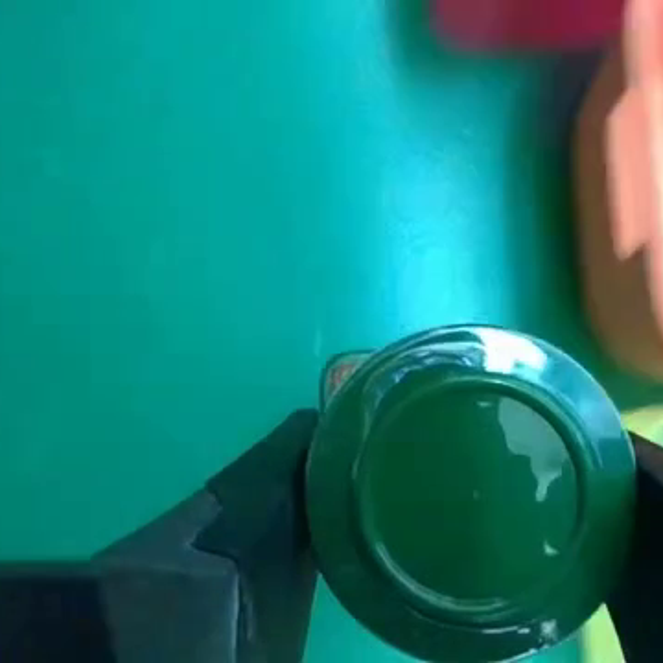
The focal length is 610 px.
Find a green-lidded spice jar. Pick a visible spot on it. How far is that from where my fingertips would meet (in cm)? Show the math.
Where the fingertips would meet: pixel (450, 438), depth: about 10.9 cm
Green-lidded spice jar: pixel (472, 459), depth: about 7.8 cm
Ahead = object depth - fingertip depth = 7.8 - 10.9 = -3.1 cm
Right of the fingertips: about 0.0 cm
Down from the fingertips: about -0.2 cm
Distance = sqrt(ahead^2 + right^2 + down^2) = sqrt((-3.1)^2 + 0.0^2 + (-0.2)^2) = 3.1 cm
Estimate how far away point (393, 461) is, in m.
0.078
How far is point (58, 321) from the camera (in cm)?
21.9
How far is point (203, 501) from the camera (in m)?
0.071
